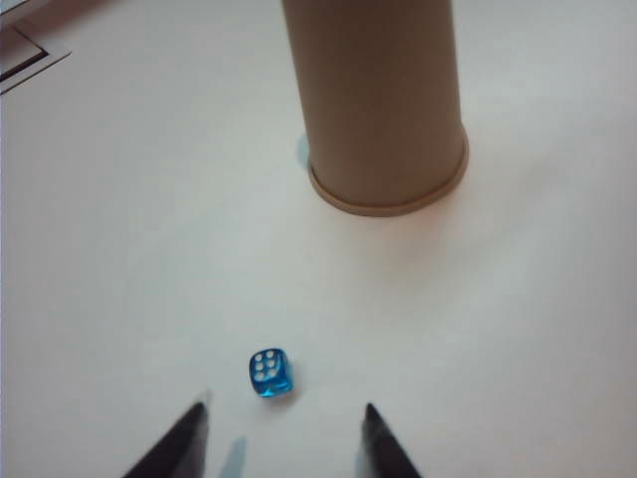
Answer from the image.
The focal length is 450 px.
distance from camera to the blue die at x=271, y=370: 14 cm
